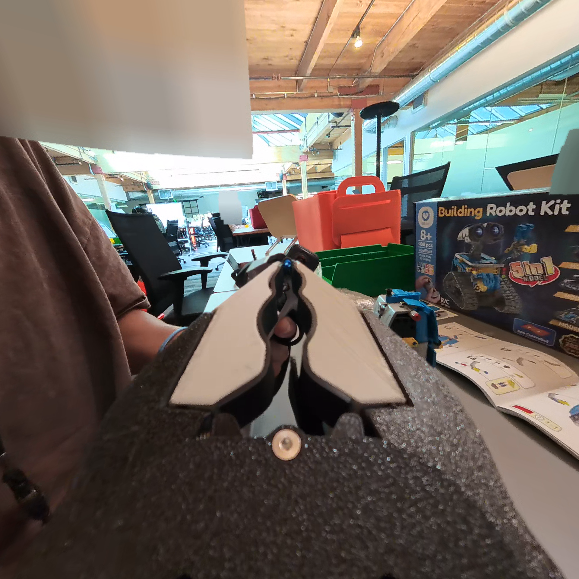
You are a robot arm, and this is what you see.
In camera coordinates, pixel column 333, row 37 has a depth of 370.1 centimeters.
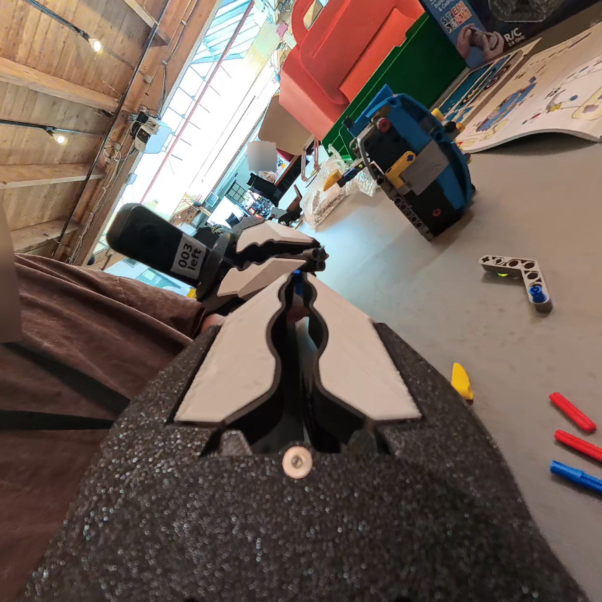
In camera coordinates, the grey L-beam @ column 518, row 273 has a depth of 15.3 centimeters.
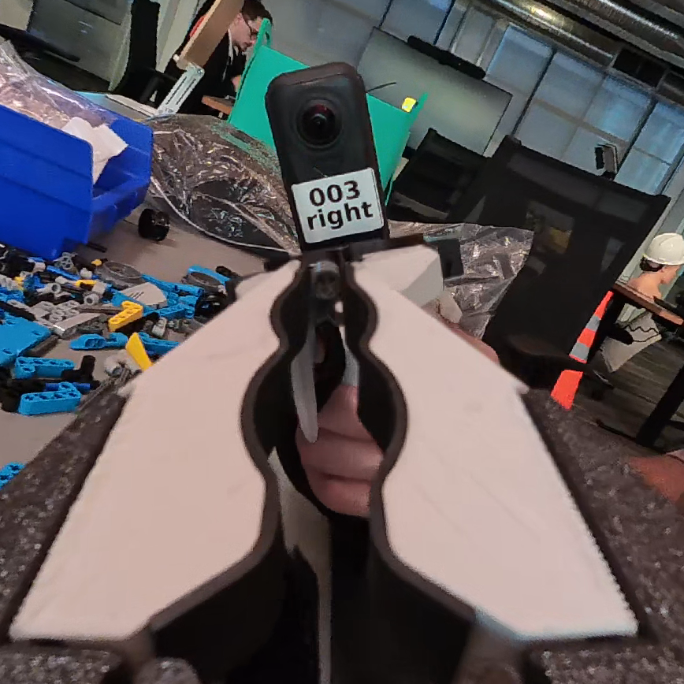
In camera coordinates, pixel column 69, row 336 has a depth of 40.3 centimeters.
